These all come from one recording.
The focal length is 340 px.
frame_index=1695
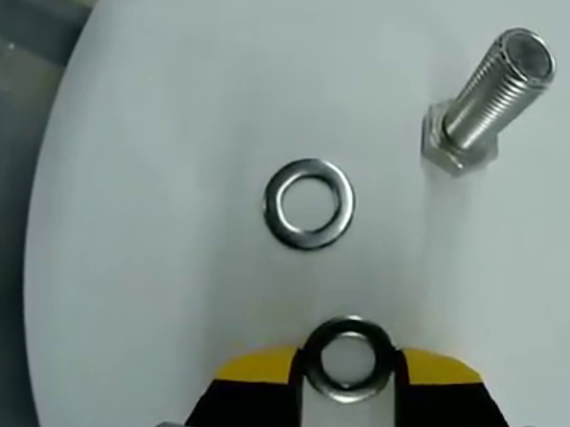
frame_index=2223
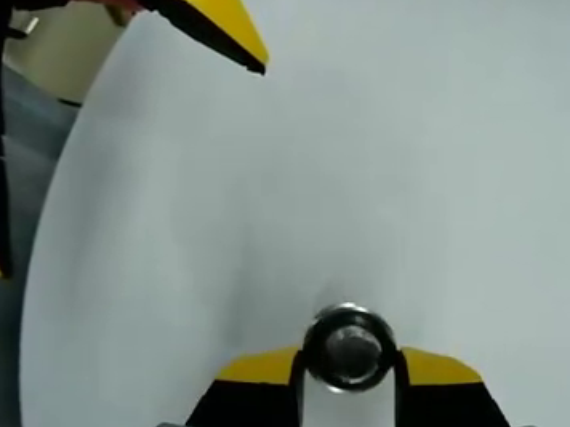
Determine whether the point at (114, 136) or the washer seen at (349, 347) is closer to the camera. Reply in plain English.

The washer seen at (349, 347) sits closer.

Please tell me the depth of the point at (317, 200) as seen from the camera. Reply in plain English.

About 188 mm from the camera.

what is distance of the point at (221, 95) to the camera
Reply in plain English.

Depth: 213 mm.

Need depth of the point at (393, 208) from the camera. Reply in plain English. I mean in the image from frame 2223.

Depth: 182 mm.

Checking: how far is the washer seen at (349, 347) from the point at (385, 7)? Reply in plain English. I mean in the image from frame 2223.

I'd say 240 mm.

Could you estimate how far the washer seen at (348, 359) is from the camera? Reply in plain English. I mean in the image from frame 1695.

The camera is 122 mm from the washer seen at (348, 359).

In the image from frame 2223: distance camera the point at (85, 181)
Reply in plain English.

211 mm from the camera.

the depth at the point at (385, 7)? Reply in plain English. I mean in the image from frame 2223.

Estimated at 220 mm.

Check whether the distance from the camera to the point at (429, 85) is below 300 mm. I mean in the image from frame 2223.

Yes.

